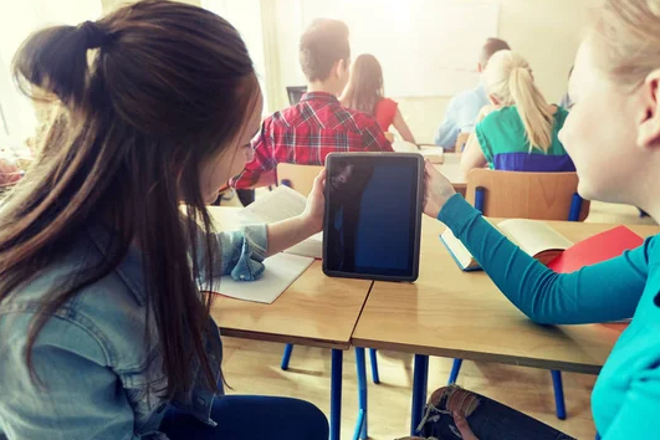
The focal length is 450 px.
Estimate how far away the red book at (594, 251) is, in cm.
92.1
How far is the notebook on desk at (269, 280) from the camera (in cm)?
95.2
